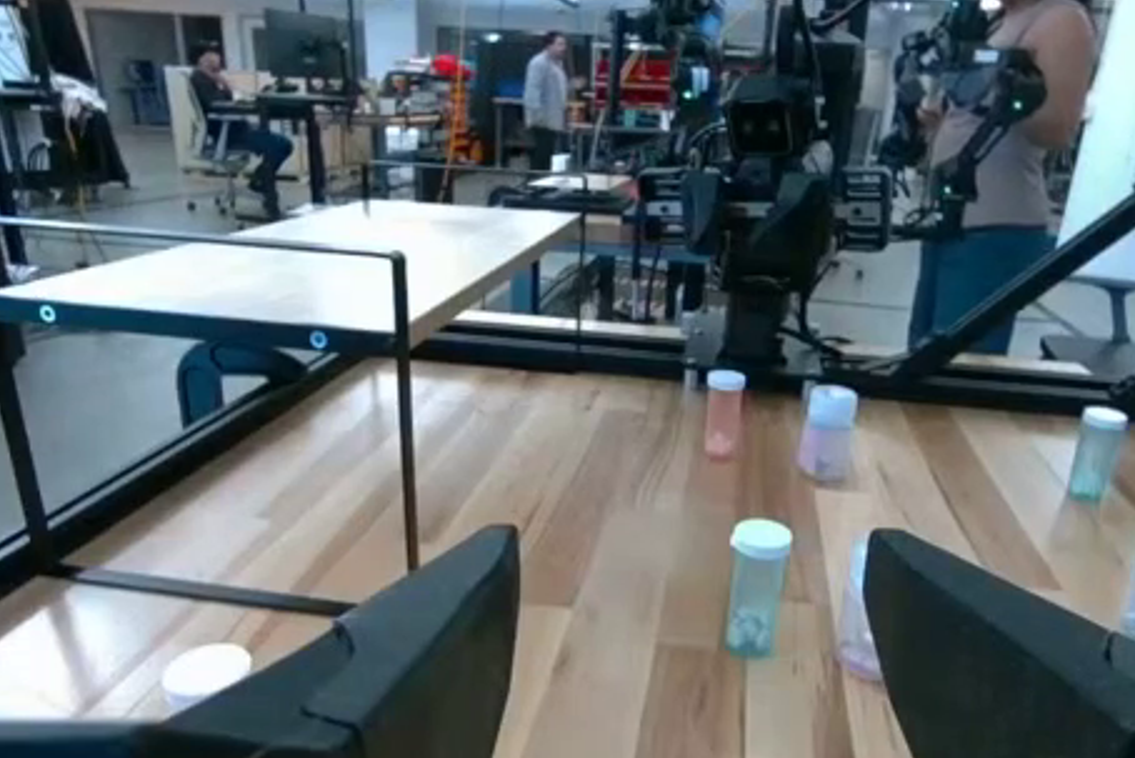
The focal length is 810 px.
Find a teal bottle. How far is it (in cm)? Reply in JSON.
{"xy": [761, 586], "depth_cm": 36.4}
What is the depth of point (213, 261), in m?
0.446
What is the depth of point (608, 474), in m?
0.555
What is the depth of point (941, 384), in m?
0.724
